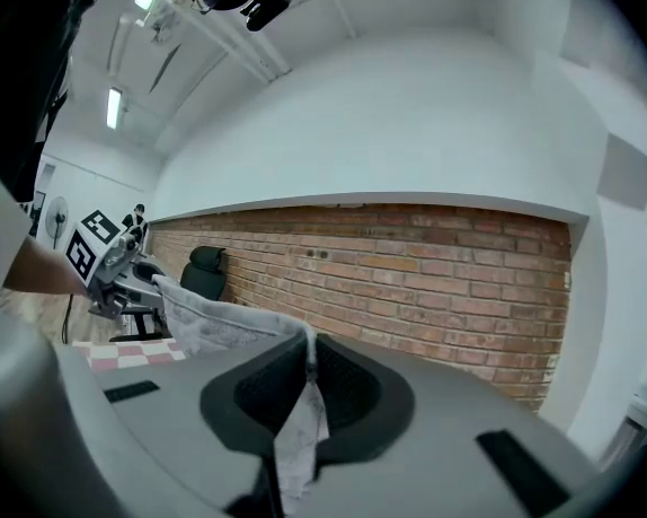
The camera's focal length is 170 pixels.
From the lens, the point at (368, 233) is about 69 cm away.
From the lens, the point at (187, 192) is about 141 cm away.
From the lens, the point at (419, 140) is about 51 cm away.
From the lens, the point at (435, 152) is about 48 cm away.
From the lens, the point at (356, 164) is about 61 cm away.
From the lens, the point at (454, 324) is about 50 cm away.
